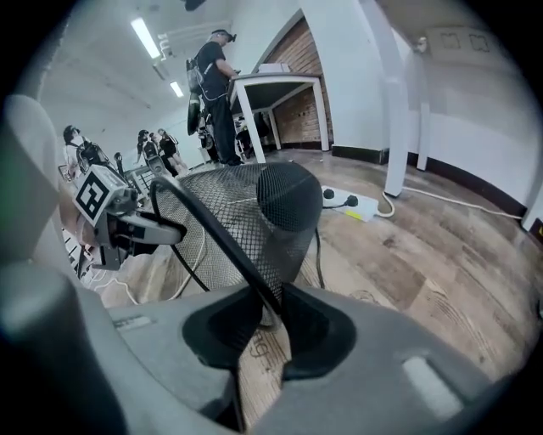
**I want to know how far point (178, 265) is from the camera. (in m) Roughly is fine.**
Approximately 0.36 m.

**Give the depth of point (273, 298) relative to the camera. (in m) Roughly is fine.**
Approximately 0.09 m.

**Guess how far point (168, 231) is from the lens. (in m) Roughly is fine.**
Approximately 0.17 m.

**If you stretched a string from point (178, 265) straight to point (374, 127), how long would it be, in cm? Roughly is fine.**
Approximately 119 cm.

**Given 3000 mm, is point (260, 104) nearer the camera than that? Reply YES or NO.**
YES.

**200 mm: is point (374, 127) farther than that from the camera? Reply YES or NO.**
YES.

